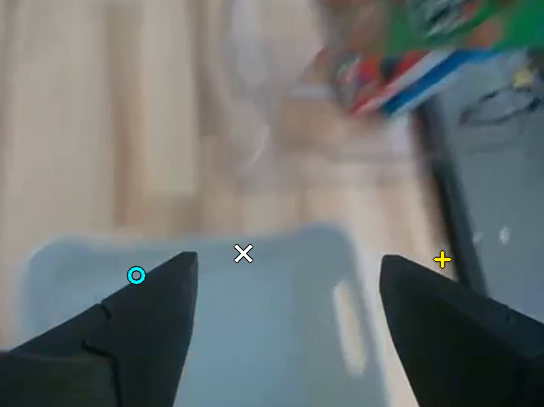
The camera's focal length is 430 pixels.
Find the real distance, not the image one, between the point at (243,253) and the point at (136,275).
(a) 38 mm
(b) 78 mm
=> (b)
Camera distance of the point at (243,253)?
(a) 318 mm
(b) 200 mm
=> (a)
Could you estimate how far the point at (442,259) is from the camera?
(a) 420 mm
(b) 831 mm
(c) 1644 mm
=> (a)
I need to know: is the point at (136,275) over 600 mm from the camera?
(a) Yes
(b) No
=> (b)
